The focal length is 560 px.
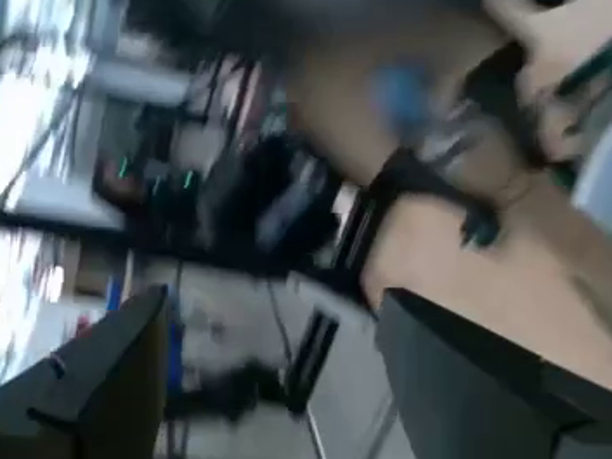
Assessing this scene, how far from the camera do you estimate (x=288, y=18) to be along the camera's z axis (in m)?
0.211

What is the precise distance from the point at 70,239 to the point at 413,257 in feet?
1.529

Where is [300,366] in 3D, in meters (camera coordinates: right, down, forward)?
(-0.012, 0.233, 0.974)

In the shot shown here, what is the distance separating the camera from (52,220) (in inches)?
29.33

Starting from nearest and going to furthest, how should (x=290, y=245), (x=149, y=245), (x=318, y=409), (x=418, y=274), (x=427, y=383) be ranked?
(x=427, y=383)
(x=290, y=245)
(x=418, y=274)
(x=149, y=245)
(x=318, y=409)

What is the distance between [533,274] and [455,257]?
4.95 inches

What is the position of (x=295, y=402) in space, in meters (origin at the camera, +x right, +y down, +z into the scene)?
(-0.021, 0.299, 0.984)

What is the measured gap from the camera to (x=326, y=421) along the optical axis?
115.90 inches

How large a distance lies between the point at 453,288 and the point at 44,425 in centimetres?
62.3

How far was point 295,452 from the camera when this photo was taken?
10.756 ft

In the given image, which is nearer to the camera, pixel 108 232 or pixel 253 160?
pixel 253 160

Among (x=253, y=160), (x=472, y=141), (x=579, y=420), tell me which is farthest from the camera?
(x=253, y=160)

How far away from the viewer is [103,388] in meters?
0.063

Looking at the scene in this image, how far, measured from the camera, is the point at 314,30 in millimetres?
208

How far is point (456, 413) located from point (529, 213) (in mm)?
104

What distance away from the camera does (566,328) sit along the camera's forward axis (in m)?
0.489

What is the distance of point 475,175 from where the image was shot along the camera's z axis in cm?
16.3

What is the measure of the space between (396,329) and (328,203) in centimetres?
15.2

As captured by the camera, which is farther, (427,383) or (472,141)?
(472,141)

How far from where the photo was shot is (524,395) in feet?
0.229

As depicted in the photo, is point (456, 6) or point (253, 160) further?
point (253, 160)

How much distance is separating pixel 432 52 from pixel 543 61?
0.432 m

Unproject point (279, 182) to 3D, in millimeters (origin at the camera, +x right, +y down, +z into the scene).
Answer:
(-12, -20, 242)
